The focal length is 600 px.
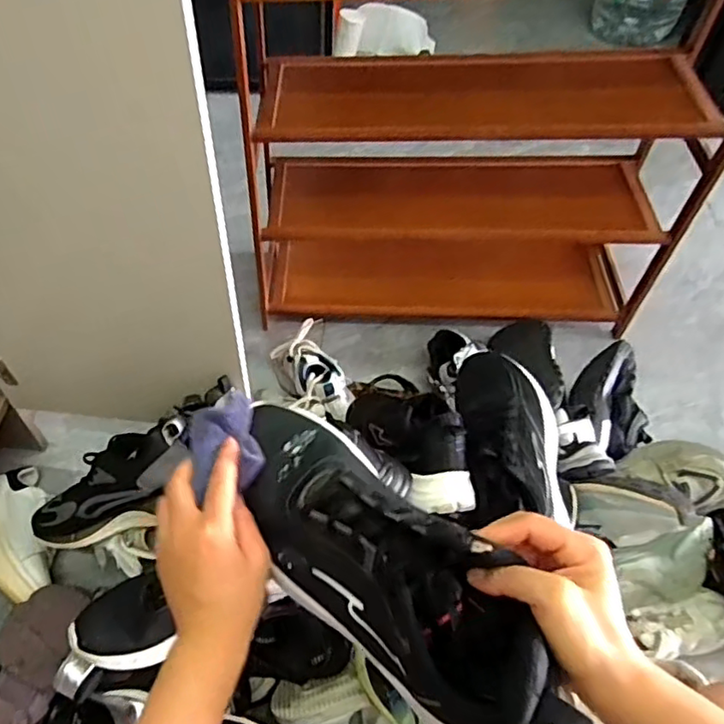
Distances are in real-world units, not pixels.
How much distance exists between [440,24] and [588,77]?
51.67 inches

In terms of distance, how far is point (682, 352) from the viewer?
1153 millimetres

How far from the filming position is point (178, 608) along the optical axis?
0.380m

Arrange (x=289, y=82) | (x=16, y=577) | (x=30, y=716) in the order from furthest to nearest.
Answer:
(x=289, y=82)
(x=16, y=577)
(x=30, y=716)

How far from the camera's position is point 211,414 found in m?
0.433

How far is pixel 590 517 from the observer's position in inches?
30.74

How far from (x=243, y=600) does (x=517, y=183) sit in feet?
2.991

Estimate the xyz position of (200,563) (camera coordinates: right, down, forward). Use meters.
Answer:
(-0.106, 0.131, 0.371)

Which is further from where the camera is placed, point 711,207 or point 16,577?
point 711,207

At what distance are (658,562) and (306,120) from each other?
788 mm

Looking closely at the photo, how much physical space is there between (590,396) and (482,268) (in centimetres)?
31.0

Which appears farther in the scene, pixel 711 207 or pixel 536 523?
pixel 711 207

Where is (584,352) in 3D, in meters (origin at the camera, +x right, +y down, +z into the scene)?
(0.388, -0.012, 1.181)

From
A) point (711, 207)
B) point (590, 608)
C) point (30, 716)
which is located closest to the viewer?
point (590, 608)

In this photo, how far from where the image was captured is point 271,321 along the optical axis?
3.833 feet

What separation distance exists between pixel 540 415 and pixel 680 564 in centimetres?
26.5

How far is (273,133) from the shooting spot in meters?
0.968

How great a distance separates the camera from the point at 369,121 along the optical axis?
956 millimetres

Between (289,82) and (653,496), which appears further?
(289,82)

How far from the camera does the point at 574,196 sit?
1.081m

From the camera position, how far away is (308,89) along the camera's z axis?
946mm

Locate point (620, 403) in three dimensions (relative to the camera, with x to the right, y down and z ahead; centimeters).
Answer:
(38.0, 6.8, 99.6)

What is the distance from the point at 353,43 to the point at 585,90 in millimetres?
967
